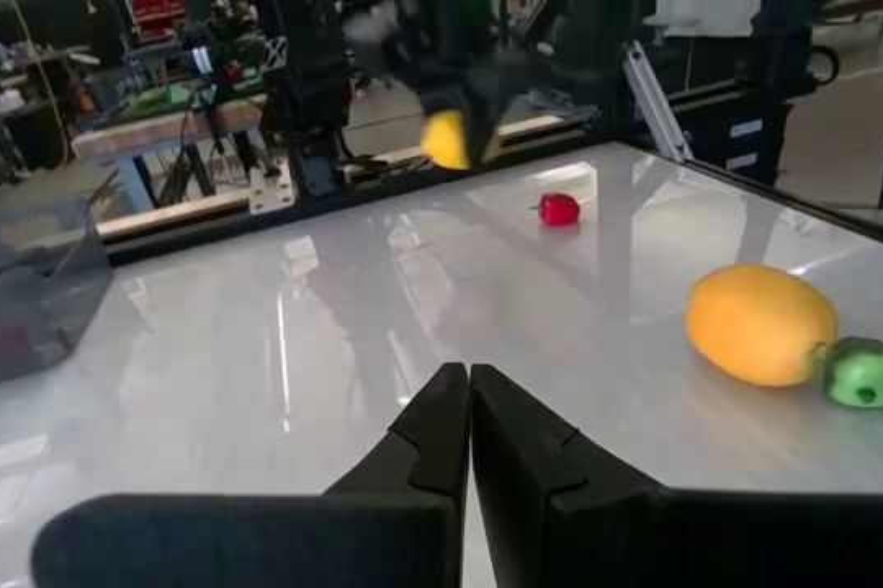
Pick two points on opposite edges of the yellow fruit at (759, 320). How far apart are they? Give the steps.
Physical size ≈ 5.4 cm
Edges: (728, 373), (787, 275)
Apparent size = √((787 - 728)² + (373 - 275)²) = 114 px
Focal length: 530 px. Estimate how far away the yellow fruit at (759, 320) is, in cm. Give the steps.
Depth = focal length × physical size / apparent size = 530 × 5.4 / 114 = 25.1 cm
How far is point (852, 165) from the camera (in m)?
2.033
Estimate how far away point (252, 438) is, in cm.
29.7
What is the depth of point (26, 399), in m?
0.368
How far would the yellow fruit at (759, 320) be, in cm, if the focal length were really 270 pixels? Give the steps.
Depth = focal length × physical size / apparent size = 270 × 5.4 / 114 = 12.8 cm
